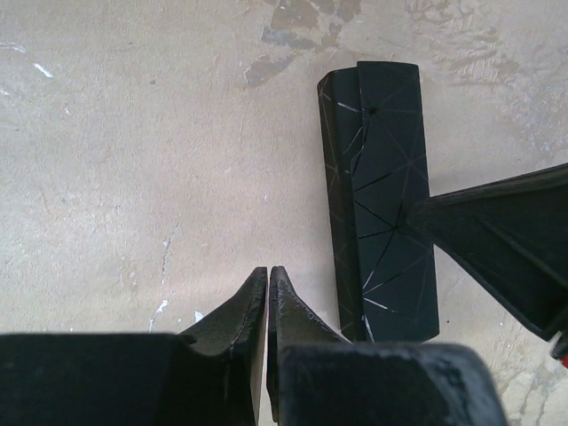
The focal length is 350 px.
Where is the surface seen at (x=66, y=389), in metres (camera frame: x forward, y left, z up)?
(0.030, 0.019, -0.015)

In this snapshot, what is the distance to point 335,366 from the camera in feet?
0.102

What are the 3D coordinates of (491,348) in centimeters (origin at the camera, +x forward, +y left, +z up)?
(26.1, -15.5, -10.1)

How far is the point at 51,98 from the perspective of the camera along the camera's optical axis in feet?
0.588

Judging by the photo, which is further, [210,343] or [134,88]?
[134,88]

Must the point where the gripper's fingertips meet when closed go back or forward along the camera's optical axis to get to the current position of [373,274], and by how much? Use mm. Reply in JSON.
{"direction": "forward", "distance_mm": 40}

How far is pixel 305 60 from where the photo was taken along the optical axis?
0.211m

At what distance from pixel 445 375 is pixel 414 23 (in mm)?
253

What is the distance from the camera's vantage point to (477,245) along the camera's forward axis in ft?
0.513

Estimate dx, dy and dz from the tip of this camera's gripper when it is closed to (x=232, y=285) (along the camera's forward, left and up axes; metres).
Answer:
(0.061, 0.025, -0.017)

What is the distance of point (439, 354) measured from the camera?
0.032 metres

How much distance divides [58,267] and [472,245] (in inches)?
8.34

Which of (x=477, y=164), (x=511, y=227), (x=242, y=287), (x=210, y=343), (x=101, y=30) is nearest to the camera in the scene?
(x=210, y=343)

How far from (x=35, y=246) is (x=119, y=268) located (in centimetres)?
4.3

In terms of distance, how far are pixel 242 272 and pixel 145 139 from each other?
0.312ft

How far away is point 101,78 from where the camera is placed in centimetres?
18.4

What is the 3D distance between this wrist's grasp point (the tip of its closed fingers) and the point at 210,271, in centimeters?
6.9

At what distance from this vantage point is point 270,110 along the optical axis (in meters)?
0.208

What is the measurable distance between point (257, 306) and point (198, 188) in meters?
0.120

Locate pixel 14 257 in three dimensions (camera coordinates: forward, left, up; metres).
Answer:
(0.180, 0.144, -0.022)

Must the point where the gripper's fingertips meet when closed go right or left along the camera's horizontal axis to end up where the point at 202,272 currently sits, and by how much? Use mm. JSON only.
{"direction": "left", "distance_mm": 43}

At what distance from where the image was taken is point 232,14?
7.83 inches

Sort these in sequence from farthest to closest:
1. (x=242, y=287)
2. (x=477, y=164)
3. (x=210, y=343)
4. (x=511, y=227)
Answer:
(x=477, y=164) → (x=511, y=227) → (x=242, y=287) → (x=210, y=343)

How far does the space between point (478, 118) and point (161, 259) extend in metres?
0.235

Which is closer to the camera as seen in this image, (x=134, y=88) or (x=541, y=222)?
(x=541, y=222)

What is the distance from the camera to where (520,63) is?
0.250 m

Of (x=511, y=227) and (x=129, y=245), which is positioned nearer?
(x=511, y=227)
